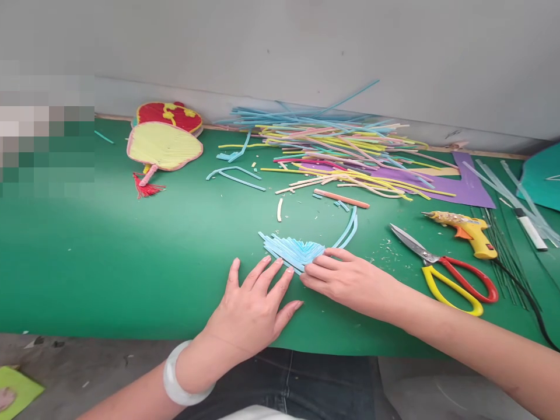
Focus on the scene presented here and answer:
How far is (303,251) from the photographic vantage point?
31.2cm

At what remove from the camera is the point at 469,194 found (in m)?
0.42

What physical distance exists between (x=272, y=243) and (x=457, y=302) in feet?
1.05

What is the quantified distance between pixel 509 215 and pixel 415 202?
8.54 inches

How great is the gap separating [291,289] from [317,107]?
0.54 meters

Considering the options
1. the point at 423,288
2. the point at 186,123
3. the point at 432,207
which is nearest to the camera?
the point at 423,288

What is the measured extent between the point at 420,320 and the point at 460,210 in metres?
0.36

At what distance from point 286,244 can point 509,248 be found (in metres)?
0.44

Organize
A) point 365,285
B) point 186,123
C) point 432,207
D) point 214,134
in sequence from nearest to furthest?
1. point 365,285
2. point 432,207
3. point 186,123
4. point 214,134

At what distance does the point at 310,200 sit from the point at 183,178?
0.934 feet

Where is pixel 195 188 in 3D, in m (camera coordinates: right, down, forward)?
(-0.179, -0.060, 0.391)

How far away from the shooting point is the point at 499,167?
19.25 inches

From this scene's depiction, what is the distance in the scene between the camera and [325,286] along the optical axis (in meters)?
0.22

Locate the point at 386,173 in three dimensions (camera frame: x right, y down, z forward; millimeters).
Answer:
(261, -118, 447)

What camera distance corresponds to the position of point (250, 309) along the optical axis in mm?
228

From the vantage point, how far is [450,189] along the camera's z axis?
42.9 centimetres

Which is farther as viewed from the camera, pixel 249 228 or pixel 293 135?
pixel 293 135

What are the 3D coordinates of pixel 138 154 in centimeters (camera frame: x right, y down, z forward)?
(-29.7, -15.5, 39.2)

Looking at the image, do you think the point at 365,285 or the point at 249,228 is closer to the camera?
the point at 365,285

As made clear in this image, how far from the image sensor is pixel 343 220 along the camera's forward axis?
359 mm

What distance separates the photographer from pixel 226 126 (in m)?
0.52

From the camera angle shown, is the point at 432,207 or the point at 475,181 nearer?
the point at 432,207

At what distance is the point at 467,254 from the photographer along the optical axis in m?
0.34
